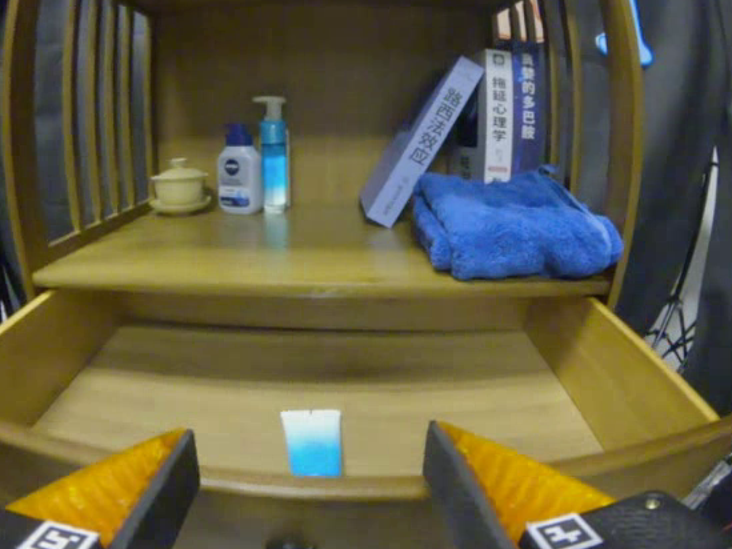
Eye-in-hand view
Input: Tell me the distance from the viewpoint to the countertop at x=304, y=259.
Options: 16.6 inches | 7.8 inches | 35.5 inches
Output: 16.6 inches
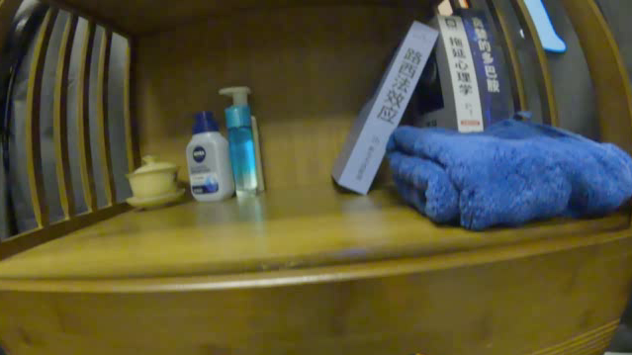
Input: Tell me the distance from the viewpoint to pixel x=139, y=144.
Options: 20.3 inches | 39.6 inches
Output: 20.3 inches
